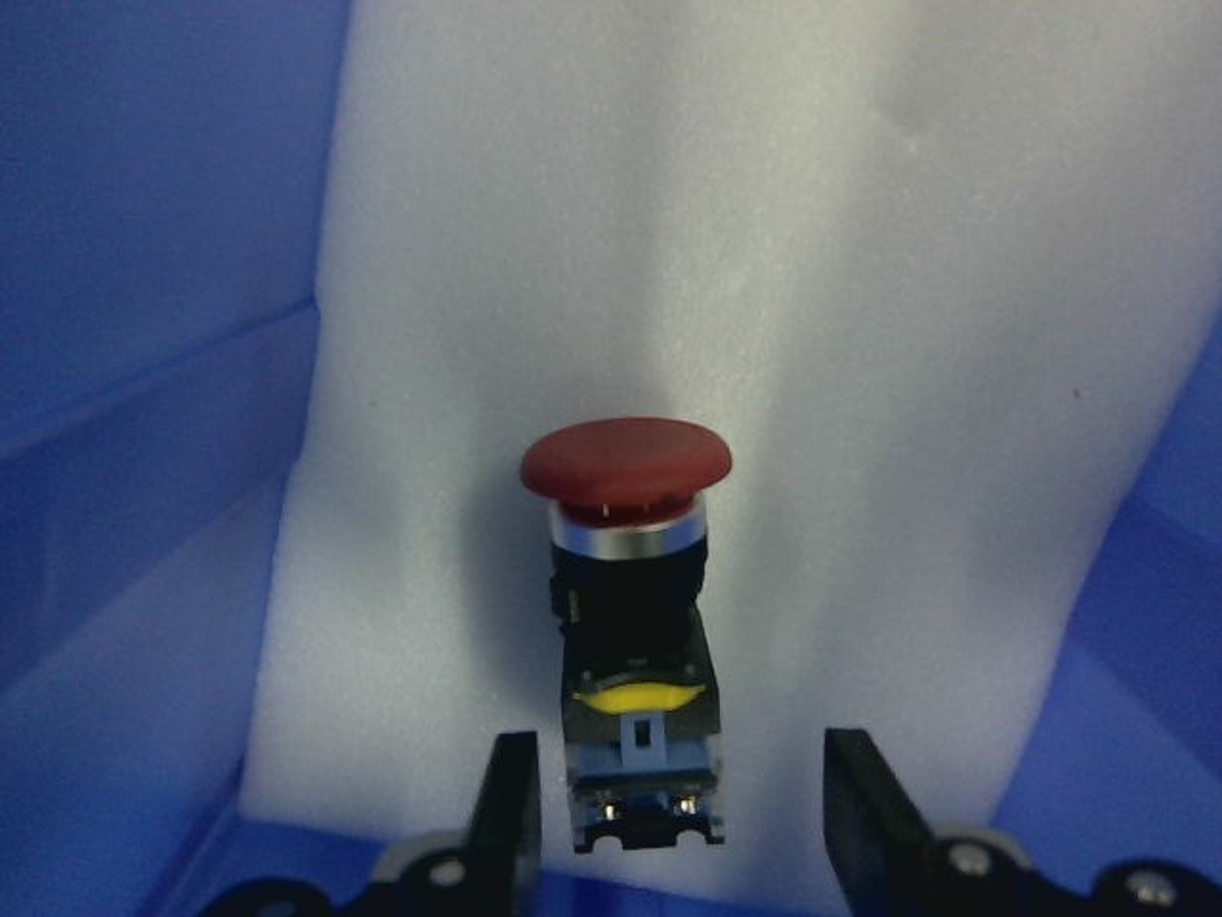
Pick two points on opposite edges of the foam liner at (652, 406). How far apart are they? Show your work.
Physical span ≈ 17.0 cm
Edges: (320, 360), (1133, 474)
Span in the image = sqrt((1133 - 320)^2 + (474 - 360)^2) = 821 px
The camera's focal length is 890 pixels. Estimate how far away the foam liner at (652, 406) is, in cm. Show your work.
Depth = focal length * physical span / span in the image = 890 * 17.0 / 821 = 18.4 cm
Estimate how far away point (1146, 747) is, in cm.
16.9
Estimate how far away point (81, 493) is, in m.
0.108
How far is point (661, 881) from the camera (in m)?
0.219
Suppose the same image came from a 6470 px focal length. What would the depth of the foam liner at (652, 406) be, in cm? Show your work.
Depth = focal length * physical span / span in the image = 6470 * 17.0 / 821 = 134.0 cm
